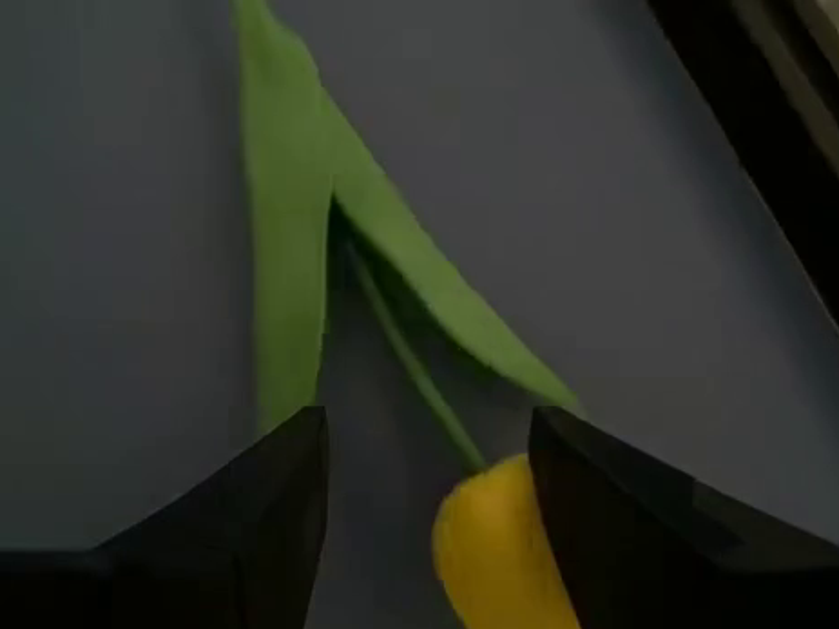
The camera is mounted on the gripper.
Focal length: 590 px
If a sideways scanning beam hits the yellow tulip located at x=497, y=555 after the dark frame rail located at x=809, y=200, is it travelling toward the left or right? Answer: left
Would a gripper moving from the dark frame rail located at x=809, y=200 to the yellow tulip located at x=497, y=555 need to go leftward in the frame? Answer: yes
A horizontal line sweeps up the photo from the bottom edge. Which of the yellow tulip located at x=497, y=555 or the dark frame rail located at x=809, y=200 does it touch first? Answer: the yellow tulip
